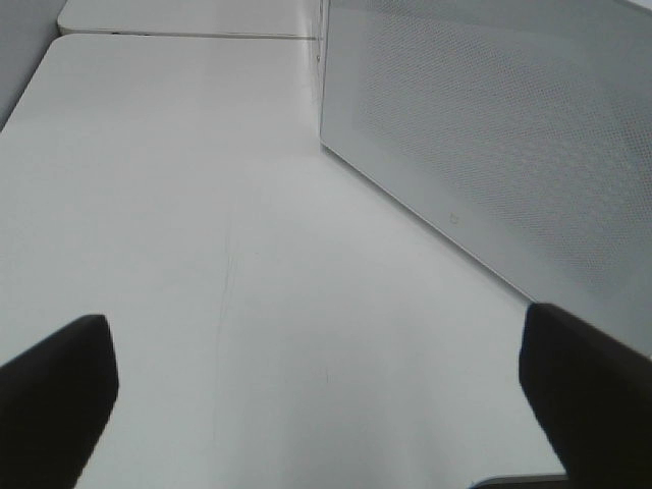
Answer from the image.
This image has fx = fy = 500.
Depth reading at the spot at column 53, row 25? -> 731 mm
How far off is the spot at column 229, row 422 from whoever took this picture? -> 364 mm
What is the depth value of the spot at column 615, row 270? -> 354 mm
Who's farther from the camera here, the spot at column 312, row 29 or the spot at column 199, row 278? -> The spot at column 312, row 29
